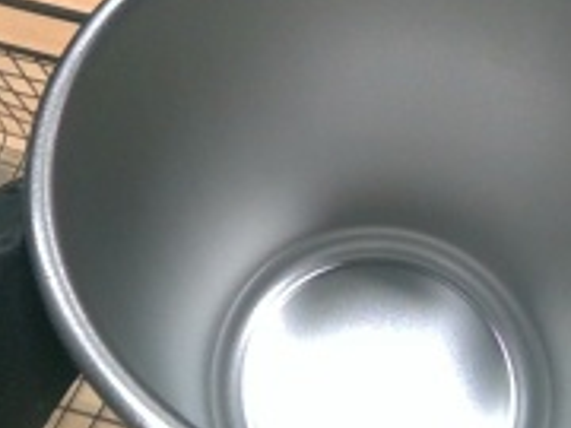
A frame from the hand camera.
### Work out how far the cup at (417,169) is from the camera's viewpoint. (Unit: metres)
Approximately 0.115 metres.

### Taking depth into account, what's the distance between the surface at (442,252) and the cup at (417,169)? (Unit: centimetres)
Approximately 1.8 centimetres.

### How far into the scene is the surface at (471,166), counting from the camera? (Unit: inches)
Approximately 4.3 inches.

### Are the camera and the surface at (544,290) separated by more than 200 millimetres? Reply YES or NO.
NO.

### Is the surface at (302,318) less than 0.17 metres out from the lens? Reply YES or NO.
YES.

